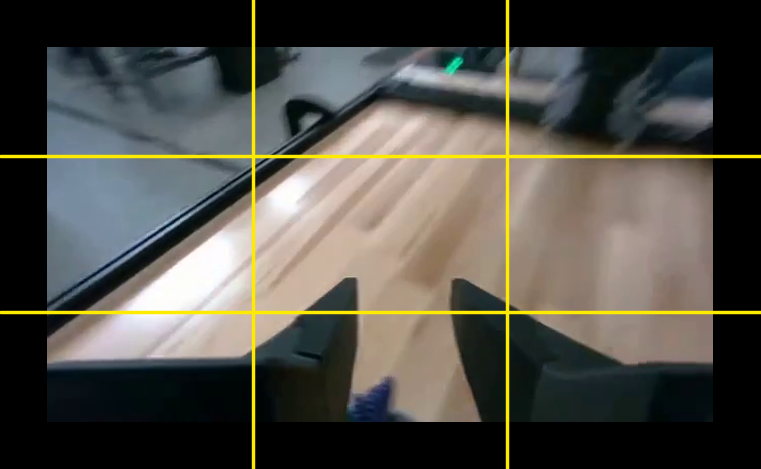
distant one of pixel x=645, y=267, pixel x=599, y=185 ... pixel x=599, y=185
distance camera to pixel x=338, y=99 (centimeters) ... 278.2
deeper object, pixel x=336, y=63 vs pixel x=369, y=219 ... pixel x=336, y=63
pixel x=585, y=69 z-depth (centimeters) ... 46.9
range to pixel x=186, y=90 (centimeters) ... 314.6
